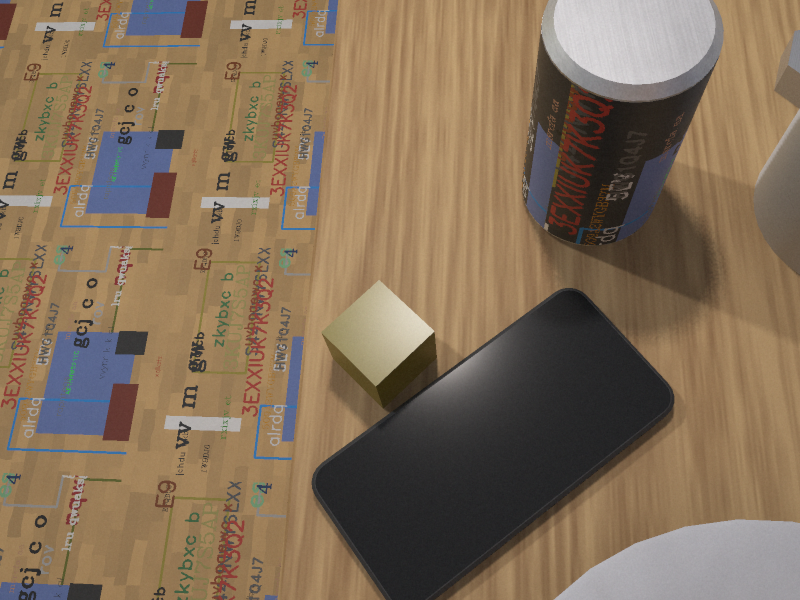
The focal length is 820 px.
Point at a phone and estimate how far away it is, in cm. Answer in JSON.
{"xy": [490, 446], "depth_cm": 35.7}
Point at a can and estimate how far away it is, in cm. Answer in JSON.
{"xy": [613, 110], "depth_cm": 29.8}
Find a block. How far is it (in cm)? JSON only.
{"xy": [381, 343], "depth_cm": 35.1}
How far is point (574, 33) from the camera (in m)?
0.300
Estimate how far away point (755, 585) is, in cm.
32.4
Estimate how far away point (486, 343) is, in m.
0.377
